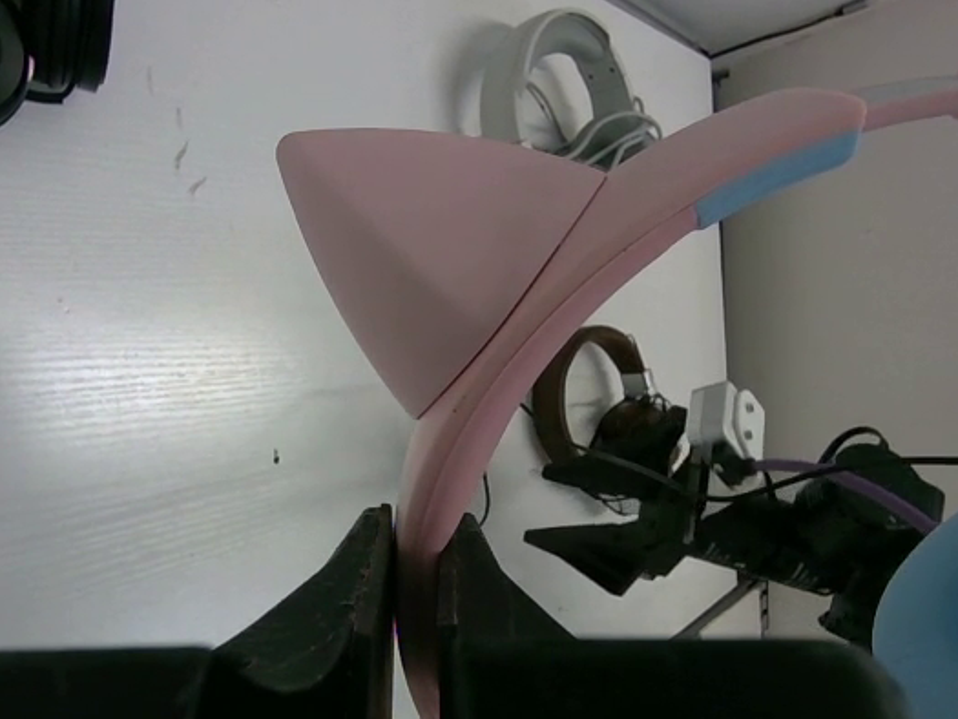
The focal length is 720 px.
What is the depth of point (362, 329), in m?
0.118
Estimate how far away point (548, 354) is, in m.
0.108
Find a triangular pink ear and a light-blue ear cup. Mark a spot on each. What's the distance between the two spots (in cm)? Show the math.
Triangular pink ear: at (431, 229), depth ≈ 10.6 cm
Light-blue ear cup: at (953, 621), depth ≈ 16.6 cm
Difference in the image plane ≈ 14.2 cm
Depth difference = 16.6 - 10.6 = 6.0 cm
Straight-line distance = √(difference in the image plane² + depth difference²) = √(14.2² + 6.0²) = 15.4 cm
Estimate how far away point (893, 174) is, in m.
0.918
